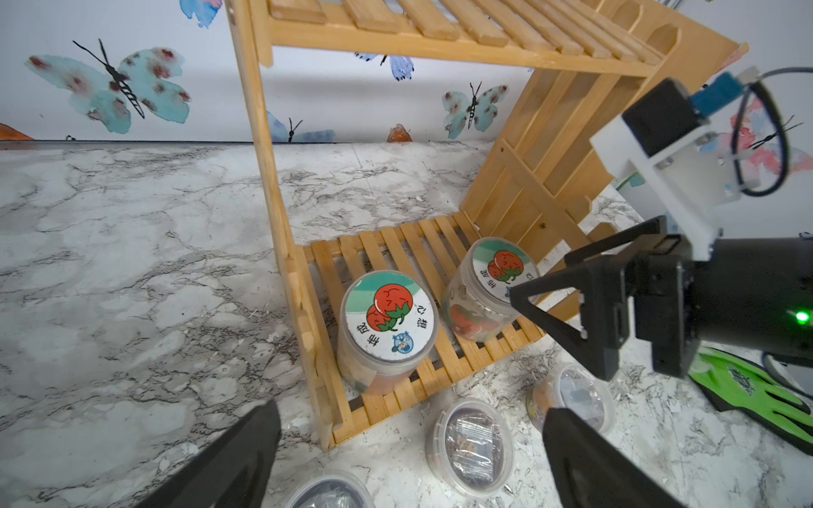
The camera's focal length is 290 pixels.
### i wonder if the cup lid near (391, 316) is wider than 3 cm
yes

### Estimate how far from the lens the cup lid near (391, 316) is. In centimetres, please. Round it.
23

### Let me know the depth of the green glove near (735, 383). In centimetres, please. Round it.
42

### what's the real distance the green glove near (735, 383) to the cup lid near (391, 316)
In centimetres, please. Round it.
54

